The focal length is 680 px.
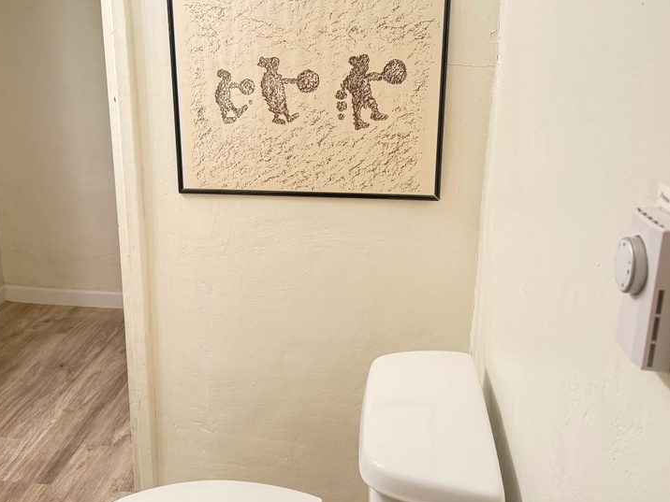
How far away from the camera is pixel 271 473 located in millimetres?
1959

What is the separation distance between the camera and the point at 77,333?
319cm

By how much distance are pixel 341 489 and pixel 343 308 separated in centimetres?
55

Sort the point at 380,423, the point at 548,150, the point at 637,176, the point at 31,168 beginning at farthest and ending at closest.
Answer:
the point at 31,168 → the point at 380,423 → the point at 548,150 → the point at 637,176

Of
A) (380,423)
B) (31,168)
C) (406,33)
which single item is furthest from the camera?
(31,168)

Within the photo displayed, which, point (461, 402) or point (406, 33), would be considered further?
point (406, 33)

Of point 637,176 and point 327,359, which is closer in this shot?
point 637,176

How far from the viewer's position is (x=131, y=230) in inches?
70.5

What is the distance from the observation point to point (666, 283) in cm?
53

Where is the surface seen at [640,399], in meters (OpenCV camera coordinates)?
(0.26, 0.13, 0.60)

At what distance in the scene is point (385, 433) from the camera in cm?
118

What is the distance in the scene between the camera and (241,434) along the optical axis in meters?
1.94

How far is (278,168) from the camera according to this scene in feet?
5.60

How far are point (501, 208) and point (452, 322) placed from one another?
0.46 metres

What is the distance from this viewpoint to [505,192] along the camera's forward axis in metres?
1.36

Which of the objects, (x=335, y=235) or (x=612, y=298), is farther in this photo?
(x=335, y=235)

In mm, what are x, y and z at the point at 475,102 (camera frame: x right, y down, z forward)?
(328, -347, 1603)

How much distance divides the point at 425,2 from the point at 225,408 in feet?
3.89

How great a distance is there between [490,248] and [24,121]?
254 cm

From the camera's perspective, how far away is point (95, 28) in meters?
3.04

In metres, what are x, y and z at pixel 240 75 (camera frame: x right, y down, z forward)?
(-0.23, -0.43, 1.65)

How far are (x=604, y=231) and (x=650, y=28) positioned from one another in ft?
0.68

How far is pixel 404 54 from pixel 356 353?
0.78m
